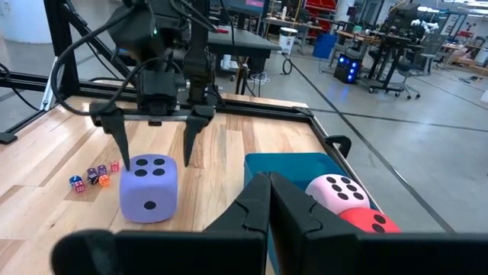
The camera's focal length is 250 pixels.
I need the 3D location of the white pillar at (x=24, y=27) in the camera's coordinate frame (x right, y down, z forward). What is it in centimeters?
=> -301.5, -152.4, 338.2
